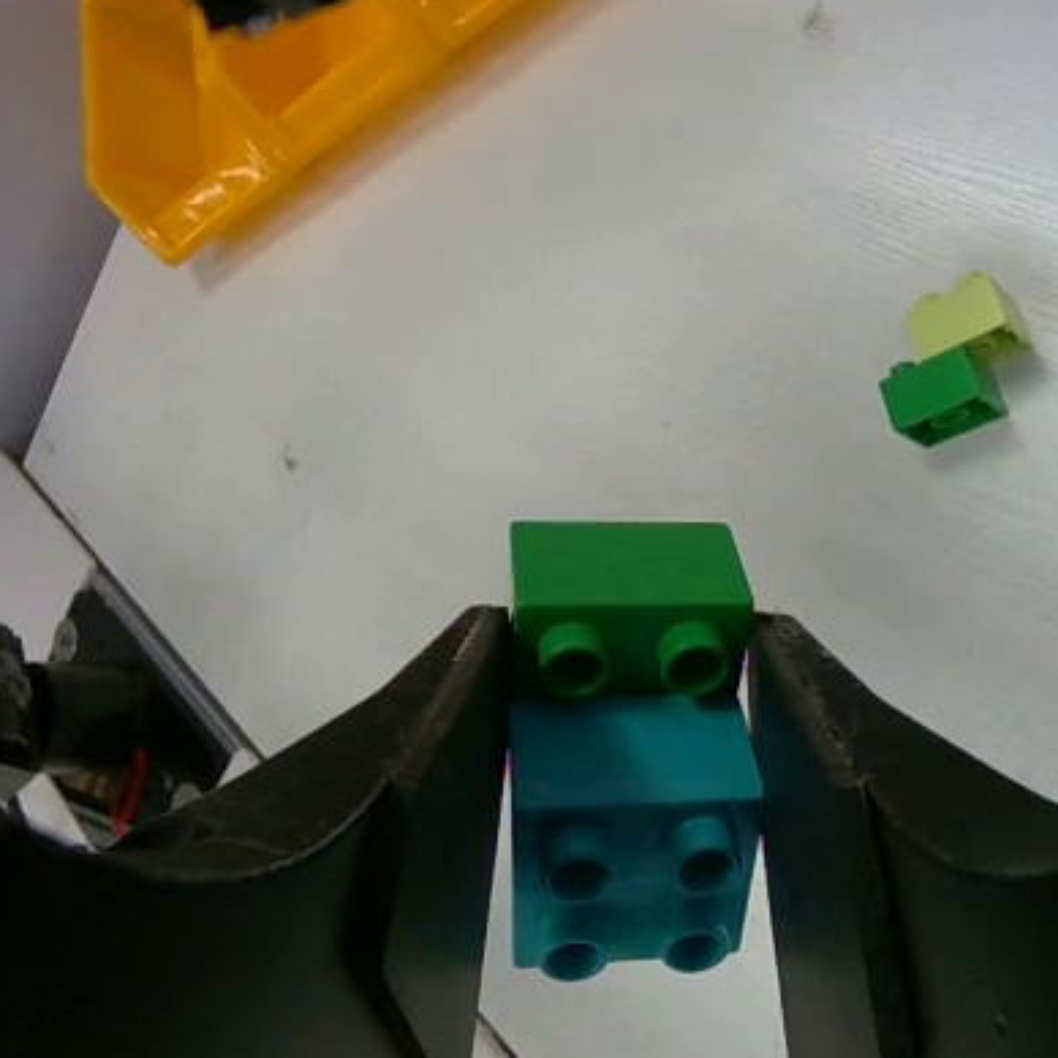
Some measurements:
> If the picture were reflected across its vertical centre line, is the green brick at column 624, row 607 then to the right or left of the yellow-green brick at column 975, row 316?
right
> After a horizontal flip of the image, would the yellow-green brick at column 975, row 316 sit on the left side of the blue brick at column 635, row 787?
yes
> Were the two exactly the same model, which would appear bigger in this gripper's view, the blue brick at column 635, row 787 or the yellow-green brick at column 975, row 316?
the blue brick
